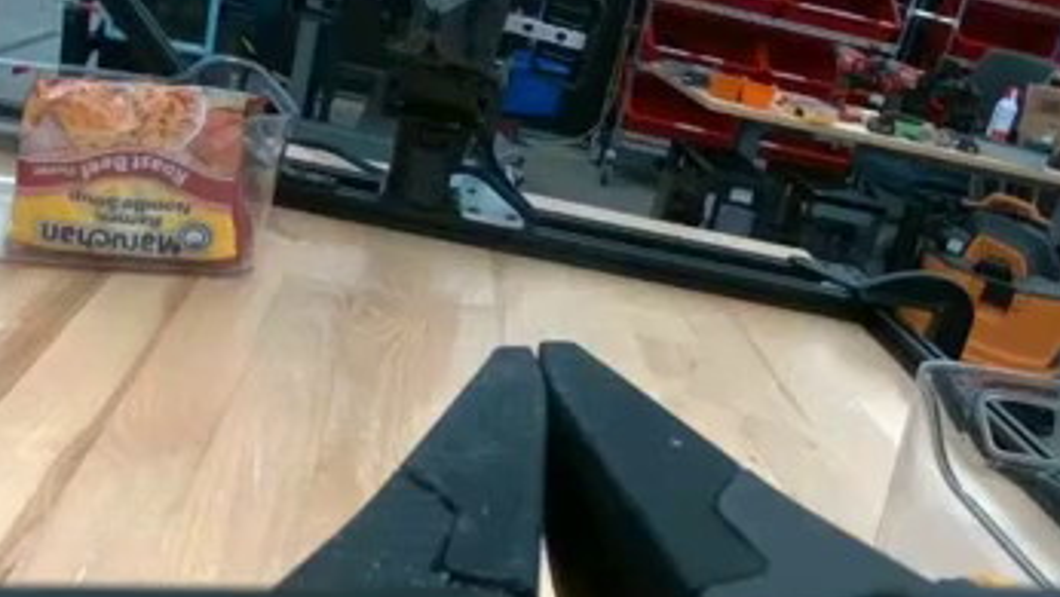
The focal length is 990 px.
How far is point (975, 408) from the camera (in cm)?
41.1
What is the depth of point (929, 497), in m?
0.39
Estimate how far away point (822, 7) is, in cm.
405.5
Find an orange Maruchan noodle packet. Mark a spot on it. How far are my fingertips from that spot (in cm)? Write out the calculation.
Where the fingertips would meet: at (531, 381), depth ≈ 10.9 cm
Orange Maruchan noodle packet: at (133, 145), depth ≈ 54.7 cm
Forward = object depth - fingertip depth = 54.7 - 10.9 = 43.8 cm
Right of the fingertips ≈ -17.7 cm
Down from the fingertips ≈ -5.6 cm
Straight-line distance = √(forward² + right² + down²) = √(43.8² + (-17.7)² + (-5.6)²) = 47.6 cm
